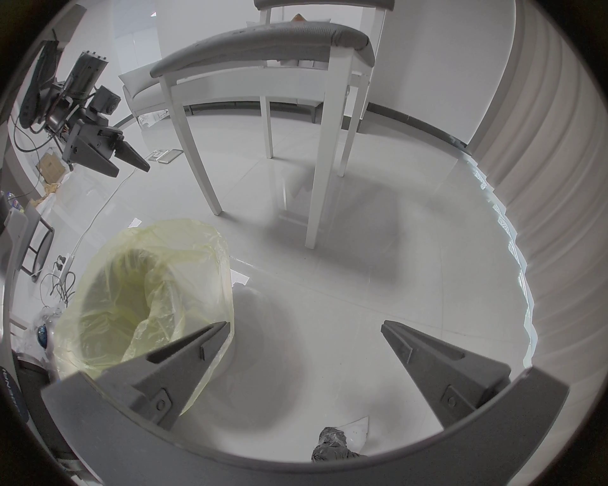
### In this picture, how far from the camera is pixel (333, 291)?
39.8 centimeters.

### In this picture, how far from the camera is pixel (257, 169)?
64.4 centimeters.

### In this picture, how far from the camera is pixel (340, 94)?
14.9 centimeters.

